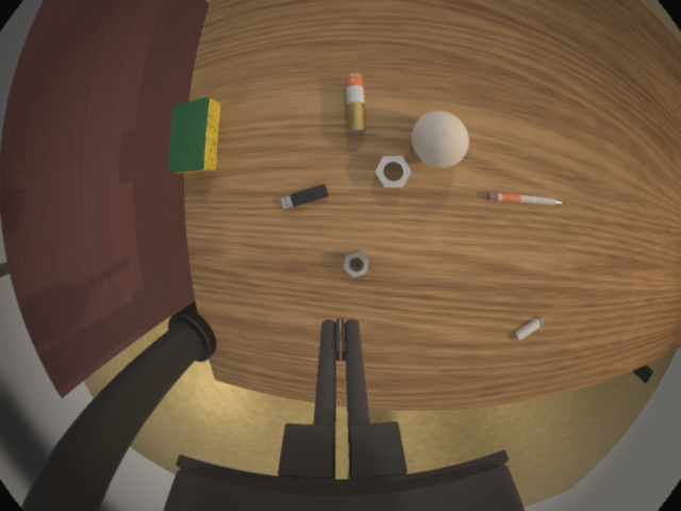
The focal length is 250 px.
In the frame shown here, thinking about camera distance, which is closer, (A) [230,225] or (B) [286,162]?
(B) [286,162]

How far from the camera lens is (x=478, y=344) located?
0.29m

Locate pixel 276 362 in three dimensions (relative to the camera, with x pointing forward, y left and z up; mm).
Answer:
(340, 94, -156)

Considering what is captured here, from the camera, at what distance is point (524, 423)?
52.60 inches

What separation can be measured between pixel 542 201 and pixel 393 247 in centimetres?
19.5

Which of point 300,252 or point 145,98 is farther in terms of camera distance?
point 145,98

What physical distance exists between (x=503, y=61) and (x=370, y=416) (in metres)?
1.79

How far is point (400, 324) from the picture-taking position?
299 millimetres

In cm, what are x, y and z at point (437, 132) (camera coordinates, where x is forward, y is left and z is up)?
(19.0, -8.4, 10.6)

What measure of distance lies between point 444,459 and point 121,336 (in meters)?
2.33

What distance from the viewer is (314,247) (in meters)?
0.29

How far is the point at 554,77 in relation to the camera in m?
0.19

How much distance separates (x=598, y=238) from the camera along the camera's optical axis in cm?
23.1

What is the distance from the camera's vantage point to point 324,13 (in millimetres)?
210

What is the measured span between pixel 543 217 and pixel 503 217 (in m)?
0.06

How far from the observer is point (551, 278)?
10.12 inches

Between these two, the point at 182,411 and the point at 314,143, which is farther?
the point at 182,411
